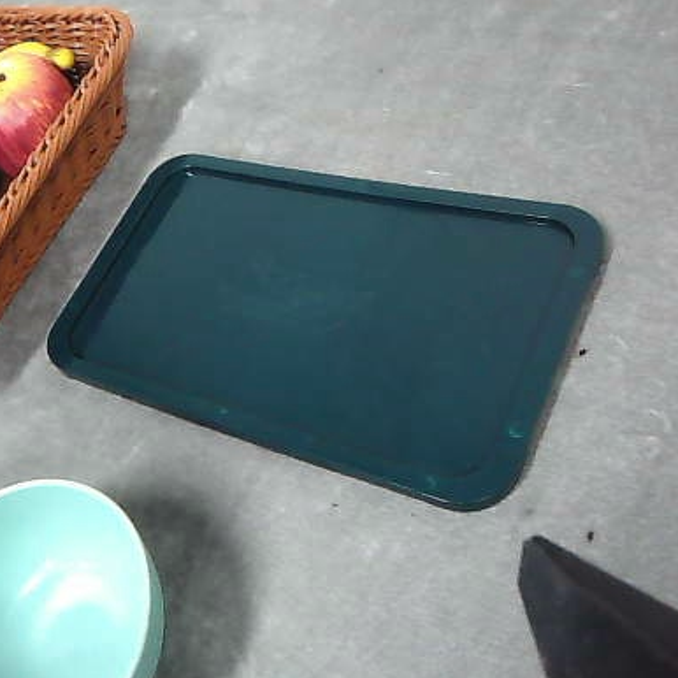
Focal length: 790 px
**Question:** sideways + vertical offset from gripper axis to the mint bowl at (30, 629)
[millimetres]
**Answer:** 92 mm to the left / 172 mm down

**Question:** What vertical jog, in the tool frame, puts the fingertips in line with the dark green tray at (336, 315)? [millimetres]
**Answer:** 46 mm down

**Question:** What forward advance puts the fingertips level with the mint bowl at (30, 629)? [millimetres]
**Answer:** Roughly 196 mm

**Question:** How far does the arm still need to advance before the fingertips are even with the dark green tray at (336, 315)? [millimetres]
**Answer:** Roughly 281 mm

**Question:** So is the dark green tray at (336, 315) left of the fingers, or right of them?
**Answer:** Right

